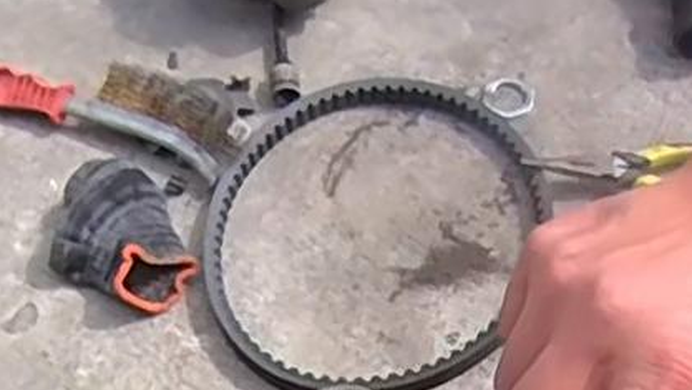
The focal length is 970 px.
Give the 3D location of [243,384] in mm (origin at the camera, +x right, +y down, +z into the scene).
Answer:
(-62, 115, 605)

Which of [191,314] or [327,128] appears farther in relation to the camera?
[327,128]

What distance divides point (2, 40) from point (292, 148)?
0.251 m

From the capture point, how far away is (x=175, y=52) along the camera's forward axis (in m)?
0.762

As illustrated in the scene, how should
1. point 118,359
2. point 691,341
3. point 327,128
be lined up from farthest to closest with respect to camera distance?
point 327,128 → point 118,359 → point 691,341

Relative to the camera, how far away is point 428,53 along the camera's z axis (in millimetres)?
748

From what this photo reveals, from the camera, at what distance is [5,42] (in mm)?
771

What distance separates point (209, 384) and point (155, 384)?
3.3 cm

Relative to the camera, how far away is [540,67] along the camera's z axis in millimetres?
737

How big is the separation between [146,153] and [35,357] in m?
0.159

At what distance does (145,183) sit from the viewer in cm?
65.9

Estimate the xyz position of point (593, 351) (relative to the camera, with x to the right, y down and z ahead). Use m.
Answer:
(0.073, 0.046, 0.282)

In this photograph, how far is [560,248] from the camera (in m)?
0.309

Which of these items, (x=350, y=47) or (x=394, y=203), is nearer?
(x=394, y=203)

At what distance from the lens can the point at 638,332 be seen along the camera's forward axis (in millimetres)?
273

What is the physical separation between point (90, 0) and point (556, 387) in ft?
1.999

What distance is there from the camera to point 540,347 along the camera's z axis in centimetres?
29.9

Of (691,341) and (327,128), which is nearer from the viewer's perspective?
(691,341)

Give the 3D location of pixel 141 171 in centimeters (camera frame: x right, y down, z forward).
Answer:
(-13.4, -1.6, 66.0)

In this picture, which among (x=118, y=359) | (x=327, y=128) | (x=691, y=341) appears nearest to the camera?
(x=691, y=341)

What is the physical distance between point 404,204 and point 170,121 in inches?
6.77

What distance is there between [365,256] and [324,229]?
1.40 inches

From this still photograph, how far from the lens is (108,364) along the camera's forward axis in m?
0.618
